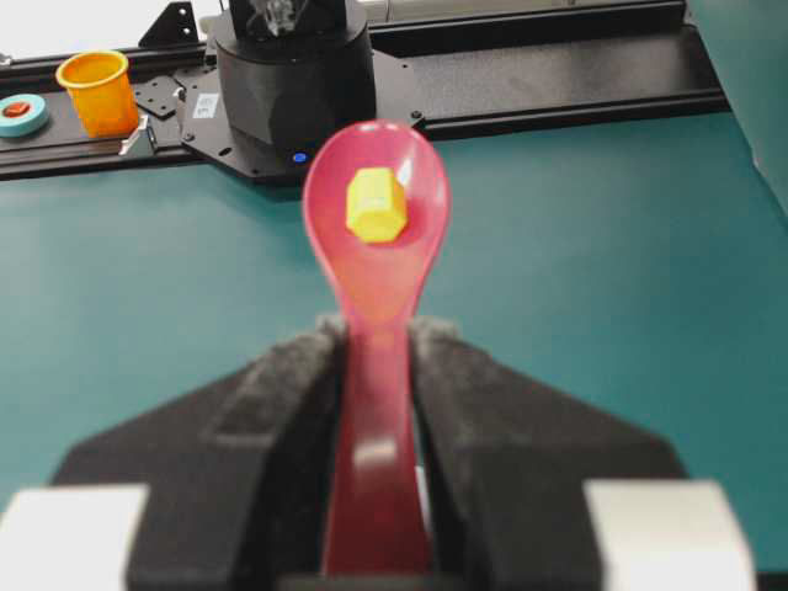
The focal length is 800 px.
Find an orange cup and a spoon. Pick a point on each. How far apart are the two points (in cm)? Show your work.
Orange cup: pixel (99, 88), depth: about 62.8 cm
Spoon: pixel (372, 246), depth: about 17.3 cm
Gap across the image: about 27.5 cm
Depth gap = 62.8 - 17.3 = 45.5 cm
Total distance = sqrt(gap across the image^2 + depth gap^2) = sqrt(27.5^2 + 45.5^2) = 53.2 cm
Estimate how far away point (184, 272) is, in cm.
55.0
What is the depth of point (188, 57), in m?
0.720
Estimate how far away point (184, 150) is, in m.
0.627
